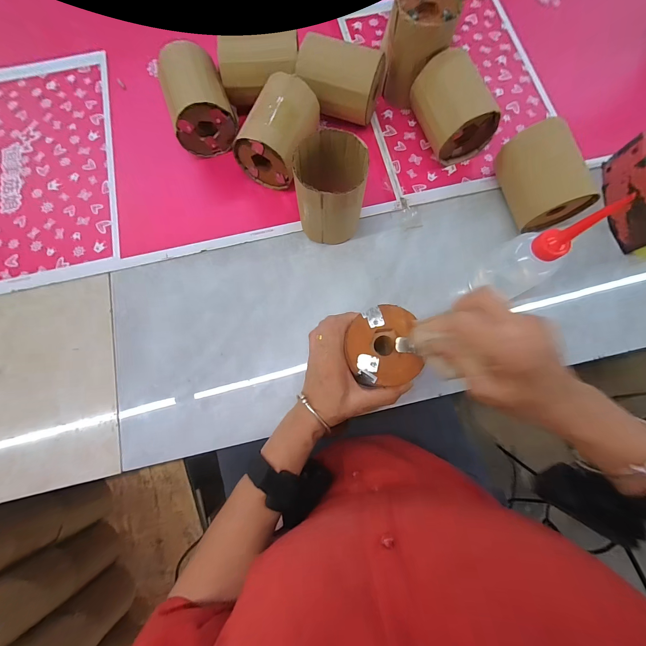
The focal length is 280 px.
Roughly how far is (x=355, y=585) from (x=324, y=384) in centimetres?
15.9

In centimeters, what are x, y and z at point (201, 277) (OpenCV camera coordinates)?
(-17.1, -6.4, 39.3)

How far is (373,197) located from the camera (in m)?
0.42

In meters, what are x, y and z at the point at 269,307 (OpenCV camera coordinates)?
(-0.074, -0.021, 0.387)

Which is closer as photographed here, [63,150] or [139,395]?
[139,395]

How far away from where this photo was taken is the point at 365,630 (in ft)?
0.51

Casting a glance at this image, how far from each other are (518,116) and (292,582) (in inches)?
25.97

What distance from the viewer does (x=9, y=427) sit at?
366mm

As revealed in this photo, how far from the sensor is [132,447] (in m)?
0.34

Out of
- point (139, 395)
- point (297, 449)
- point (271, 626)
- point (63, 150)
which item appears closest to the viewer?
point (271, 626)

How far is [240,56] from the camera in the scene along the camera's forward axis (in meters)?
0.38

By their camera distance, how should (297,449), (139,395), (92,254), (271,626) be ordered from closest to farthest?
(271,626), (297,449), (139,395), (92,254)

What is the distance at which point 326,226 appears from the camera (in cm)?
35.6

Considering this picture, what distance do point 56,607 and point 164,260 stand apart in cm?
55.1

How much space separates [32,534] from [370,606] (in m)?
0.56

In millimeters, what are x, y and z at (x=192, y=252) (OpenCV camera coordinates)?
(-189, -102, 402)

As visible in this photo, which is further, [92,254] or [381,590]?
[92,254]

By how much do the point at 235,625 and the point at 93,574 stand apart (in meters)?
0.51

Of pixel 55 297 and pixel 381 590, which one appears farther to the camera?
pixel 55 297

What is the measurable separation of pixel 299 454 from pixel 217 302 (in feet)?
0.75

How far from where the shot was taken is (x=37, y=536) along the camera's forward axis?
430 mm

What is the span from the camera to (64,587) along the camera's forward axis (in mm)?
435

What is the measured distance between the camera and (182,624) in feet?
0.68
